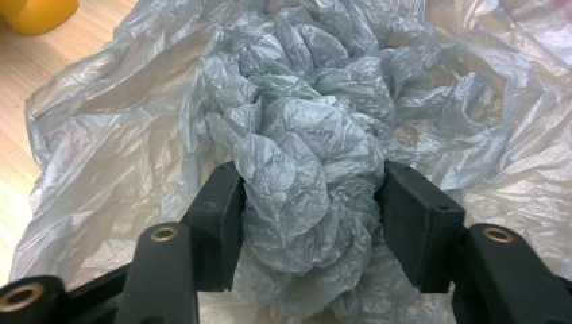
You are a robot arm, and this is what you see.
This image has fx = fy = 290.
Query: Which is at less depth: the crumpled grey plastic bag at [317, 134] or point [408, 107]? Answer in JSON.
Result: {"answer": "crumpled grey plastic bag at [317, 134]"}
Query: Which is at less depth: point [115, 246] or point [255, 112]? Answer in JSON.
Result: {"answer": "point [255, 112]"}
Query: Which is at less depth: point [455, 64] or point [227, 168]? Answer in JSON.
Result: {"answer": "point [227, 168]"}
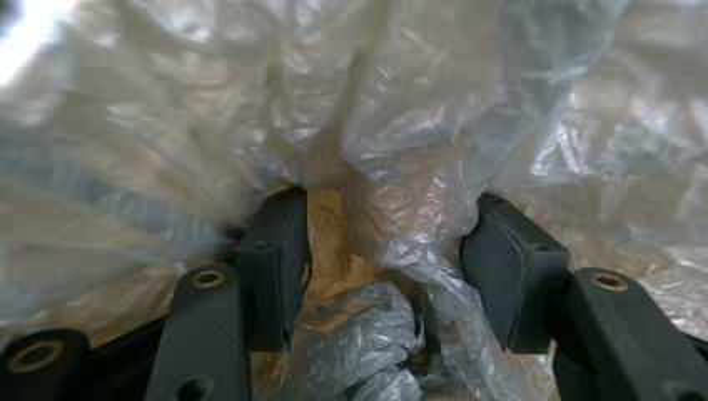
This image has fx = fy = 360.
Query: Which is at less depth: point [436, 251] or point [139, 355]? Answer in JSON.
Result: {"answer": "point [139, 355]"}
Query: Which is at less depth: point [419, 122] or point [478, 361]? Answer in JSON.
Result: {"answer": "point [419, 122]"}
